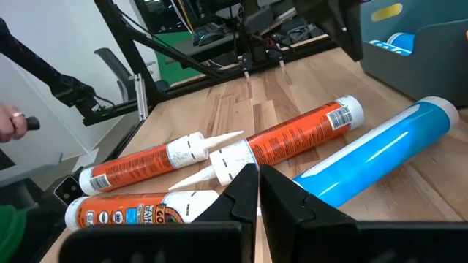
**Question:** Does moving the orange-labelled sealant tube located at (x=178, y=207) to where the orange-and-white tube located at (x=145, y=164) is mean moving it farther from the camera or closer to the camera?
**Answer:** farther

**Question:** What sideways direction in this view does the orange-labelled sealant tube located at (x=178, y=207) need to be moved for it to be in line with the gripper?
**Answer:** right

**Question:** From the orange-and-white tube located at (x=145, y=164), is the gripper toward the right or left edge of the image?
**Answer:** right

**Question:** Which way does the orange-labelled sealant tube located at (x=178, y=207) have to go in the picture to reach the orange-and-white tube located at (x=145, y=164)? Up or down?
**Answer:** up

